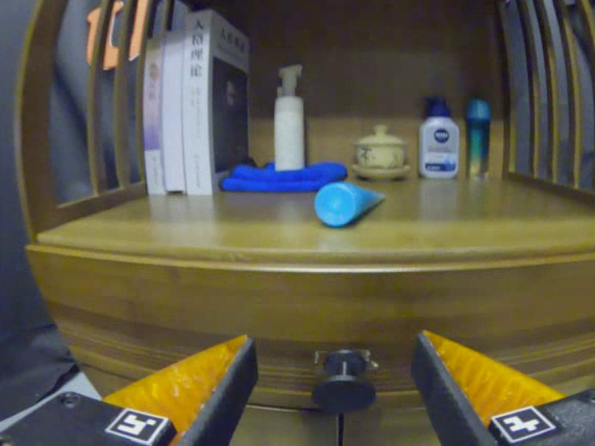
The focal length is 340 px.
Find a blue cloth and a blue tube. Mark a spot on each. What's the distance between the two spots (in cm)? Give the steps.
Blue cloth: pixel (250, 179), depth: about 40.0 cm
Blue tube: pixel (343, 200), depth: about 22.7 cm
Gap across the image: about 11.5 cm
Depth gap = 40.0 - 22.7 = 17.3 cm
Distance = sqrt(gap across the image^2 + depth gap^2) = sqrt(11.5^2 + 17.3^2) = 20.8 cm
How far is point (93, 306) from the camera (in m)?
0.198
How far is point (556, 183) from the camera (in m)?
0.345
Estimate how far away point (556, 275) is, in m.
0.176
